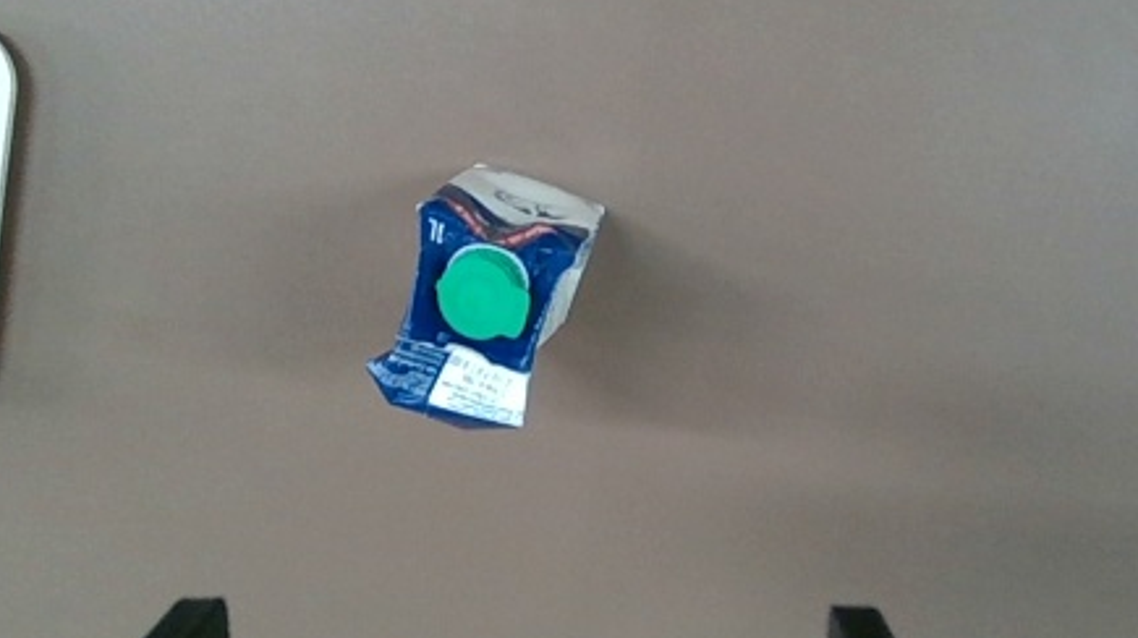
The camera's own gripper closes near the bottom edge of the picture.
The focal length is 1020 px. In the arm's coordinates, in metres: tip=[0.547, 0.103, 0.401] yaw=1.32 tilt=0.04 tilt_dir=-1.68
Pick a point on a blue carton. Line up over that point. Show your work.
Blue carton: pixel (503, 239)
Where the gripper would land: (605, 282)
Offset right in the image ≈ -0.033 m
Offset up in the image ≈ 0.042 m
Image right, in the arm's axes = (cos(yaw), sin(yaw)) = (cos(1.32), sin(1.32)) = (0.248, 0.969)
Image up, in the arm's axes = (-sin(yaw), cos(yaw)) = (-0.969, 0.248)
Move = offset right × image right + offset up × image up = -0.033 × (0.248, 0.969) + 0.042 × (-0.969, 0.248) = (-0.049, -0.022) m
Goal = tip + move = (0.547, 0.103) + (-0.049, -0.022) = (0.498, 0.081) m
Distance to move = √((-0.049)² + (-0.022)²) = 0.054 m
Lined up before the move (within 0.02 m)? 0.054 ≥ 0.02, so no
